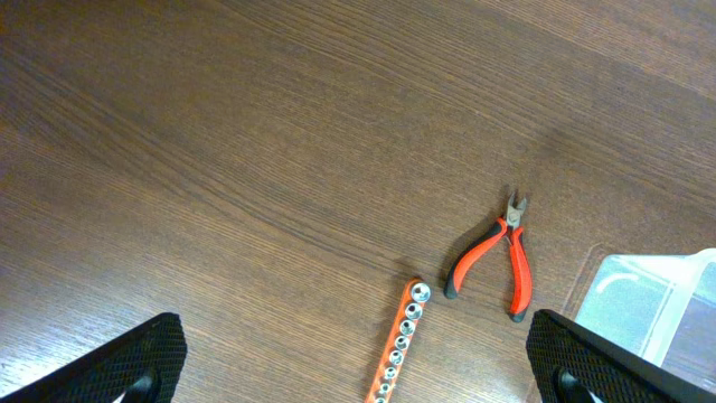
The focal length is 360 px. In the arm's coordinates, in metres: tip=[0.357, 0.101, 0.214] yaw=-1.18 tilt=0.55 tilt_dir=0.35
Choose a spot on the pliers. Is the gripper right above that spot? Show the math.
Pliers: pixel (508, 223)
Where the gripper would land: (351, 265)
Offset right in the image ≈ 0.137 m
Offset up in the image ≈ 0.038 m
Image right, in the arm's axes = (cos(yaw), sin(yaw)) = (cos(-1.18), sin(-1.18)) = (0.381, -0.925)
Image up, in the arm's axes = (-sin(yaw), cos(yaw)) = (0.925, 0.381)
Move = offset right × image right + offset up × image up = 0.137 × (0.381, -0.925) + 0.038 × (0.925, 0.381) = (0.087, -0.112) m
Goal = tip + move = (0.357, 0.101) + (0.087, -0.112) = (0.444, -0.011) m
Length of the move = √(0.087² + (-0.112)²) = 0.142 m
Lined up (within 0.02 m)? 0.142 ≥ 0.02, so no
